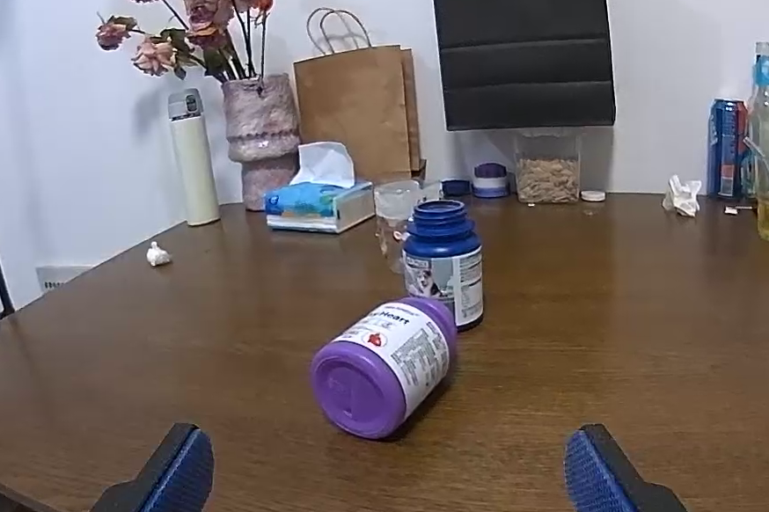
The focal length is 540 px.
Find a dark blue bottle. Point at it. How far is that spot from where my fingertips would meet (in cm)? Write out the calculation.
Where the fingertips would meet: pixel (394, 429), depth ≈ 12.9 cm
Dark blue bottle: pixel (443, 261), depth ≈ 40.9 cm
Forward = object depth - fingertip depth = 40.9 - 12.9 = 28.0 cm
Right of the fingertips ≈ 3.9 cm
Down from the fingertips ≈ -5.1 cm
Total distance = √(forward² + right² + down²) = √(28.0² + 3.9² + (-5.1)²) = 28.7 cm
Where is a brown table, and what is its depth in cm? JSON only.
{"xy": [662, 389], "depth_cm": 32.4}
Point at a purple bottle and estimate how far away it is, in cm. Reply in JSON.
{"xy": [390, 367], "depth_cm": 29.4}
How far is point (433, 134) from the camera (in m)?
0.91
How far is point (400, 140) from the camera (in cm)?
86.5
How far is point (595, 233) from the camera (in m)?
0.64
